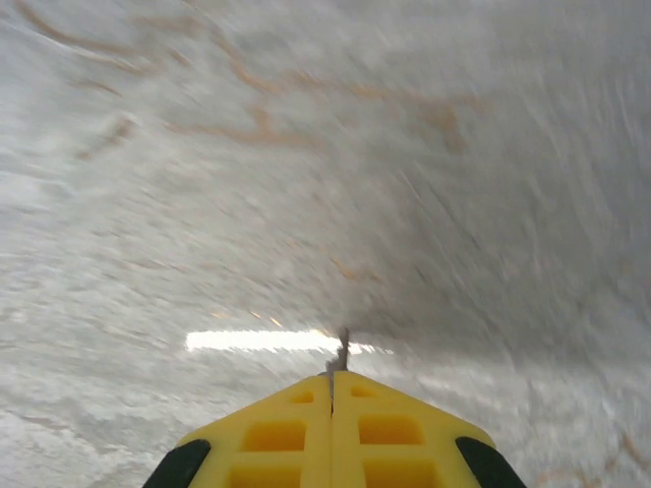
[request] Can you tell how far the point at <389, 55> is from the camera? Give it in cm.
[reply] 10.4 cm
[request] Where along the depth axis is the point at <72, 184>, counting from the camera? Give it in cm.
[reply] 13.1 cm
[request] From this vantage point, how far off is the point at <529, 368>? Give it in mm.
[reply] 113 mm
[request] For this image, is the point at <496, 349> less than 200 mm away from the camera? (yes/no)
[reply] yes
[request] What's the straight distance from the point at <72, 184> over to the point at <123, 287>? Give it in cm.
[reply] 3.8 cm
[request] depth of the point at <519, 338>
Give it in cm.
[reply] 11.2 cm
